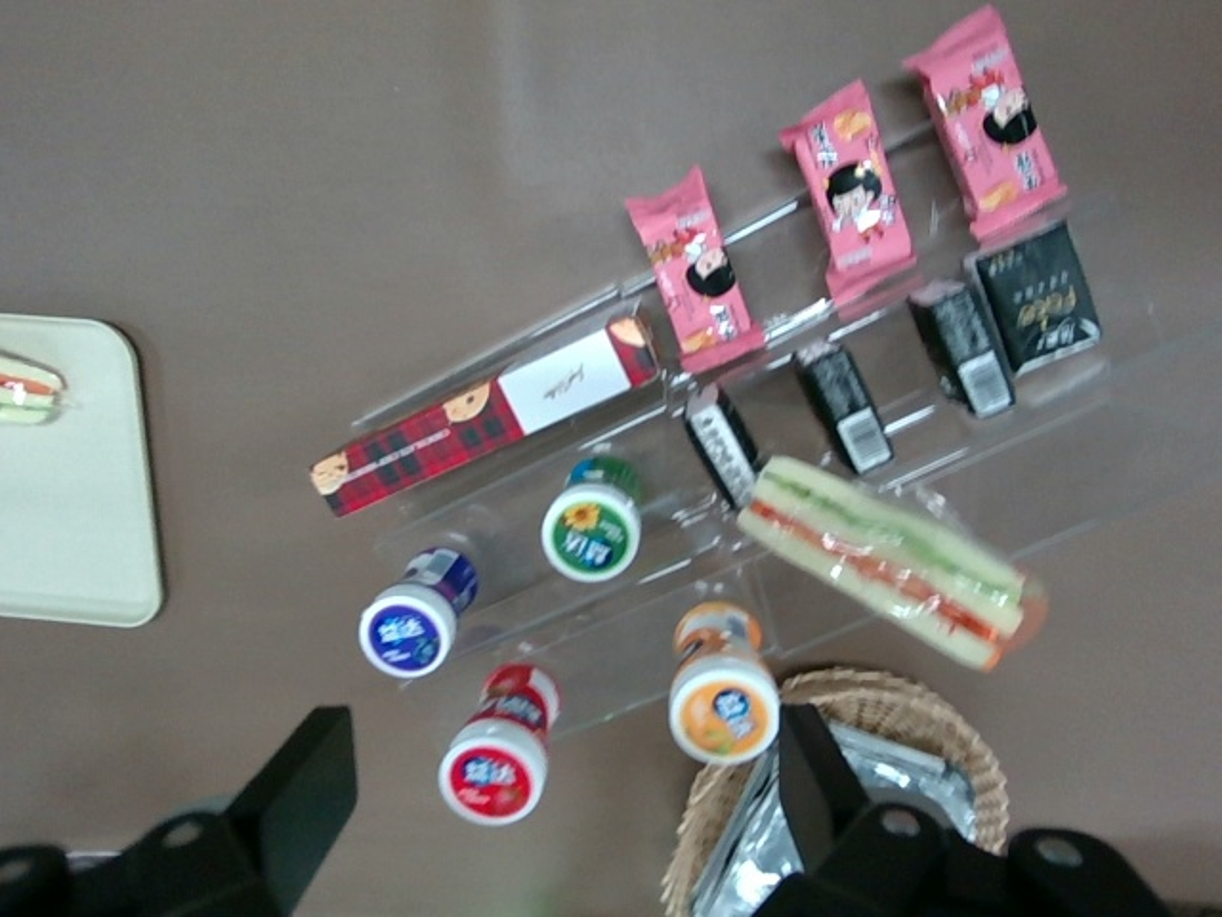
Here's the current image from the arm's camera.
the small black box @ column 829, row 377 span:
7.8 cm
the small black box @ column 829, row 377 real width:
3.0 cm
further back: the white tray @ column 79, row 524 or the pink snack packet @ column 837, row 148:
The white tray
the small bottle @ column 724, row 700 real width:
5.0 cm
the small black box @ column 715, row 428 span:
6.4 cm
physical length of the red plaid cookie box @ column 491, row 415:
23.6 cm
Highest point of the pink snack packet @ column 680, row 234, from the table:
6.8 cm
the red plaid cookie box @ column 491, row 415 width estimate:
4.2 cm
